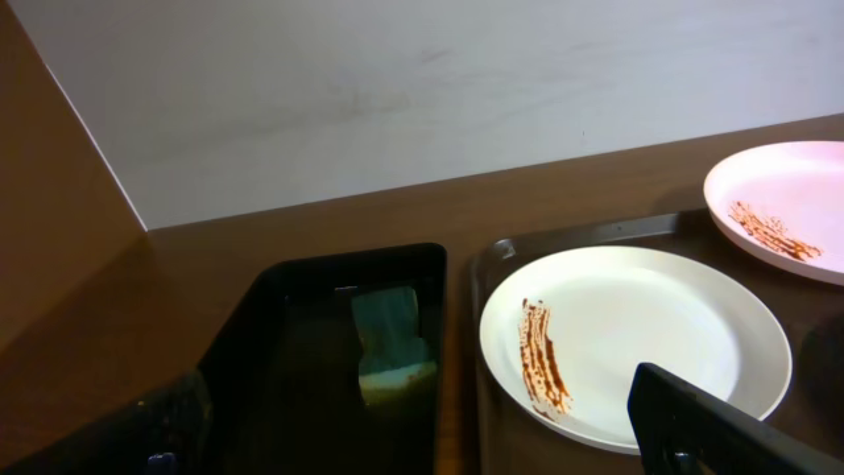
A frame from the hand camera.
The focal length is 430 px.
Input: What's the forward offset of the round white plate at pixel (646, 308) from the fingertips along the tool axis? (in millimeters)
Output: Around 197mm.
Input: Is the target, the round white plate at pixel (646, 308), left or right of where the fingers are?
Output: Right.
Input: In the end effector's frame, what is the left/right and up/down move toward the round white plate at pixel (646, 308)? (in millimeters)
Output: 170mm right and 118mm down.
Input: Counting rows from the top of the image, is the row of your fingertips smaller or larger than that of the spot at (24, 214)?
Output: Larger.
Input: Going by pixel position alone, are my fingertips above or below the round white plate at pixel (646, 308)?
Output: Below.
